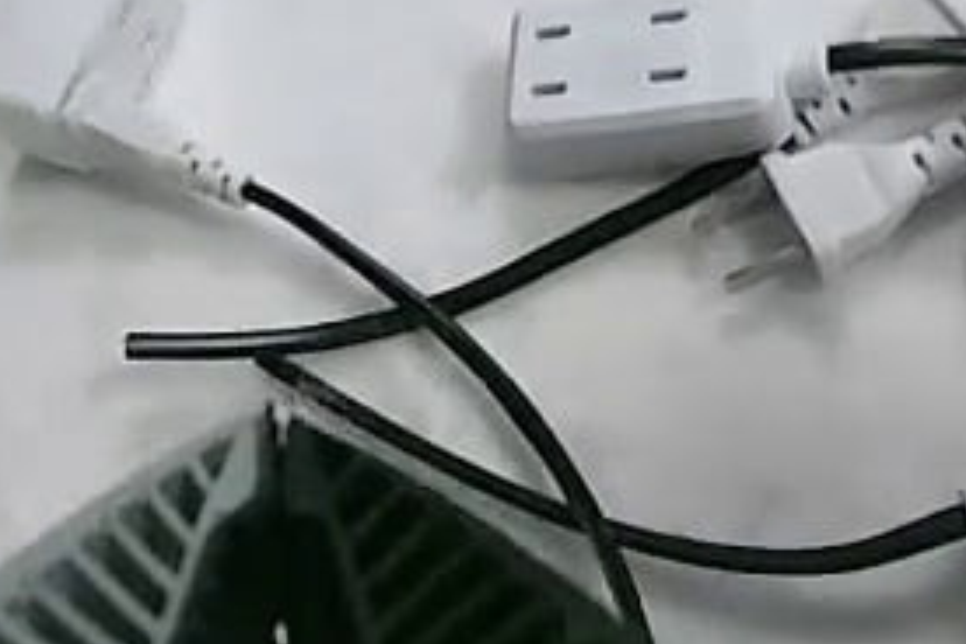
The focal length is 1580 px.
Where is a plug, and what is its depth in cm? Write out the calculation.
Location: (642, 82)
Endpoints: (509, 94), (819, 66)
Size in the image = sqrt((819 - 509)^2 + (94 - 66)^2) = 311 px
Physical size: about 5.5 cm
Distance = focal length * physical size / size in the image = 1580 * 5.5 / 311 = 27.9 cm
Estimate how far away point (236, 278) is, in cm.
31.1
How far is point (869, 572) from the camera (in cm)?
25.2
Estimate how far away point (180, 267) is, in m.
0.32
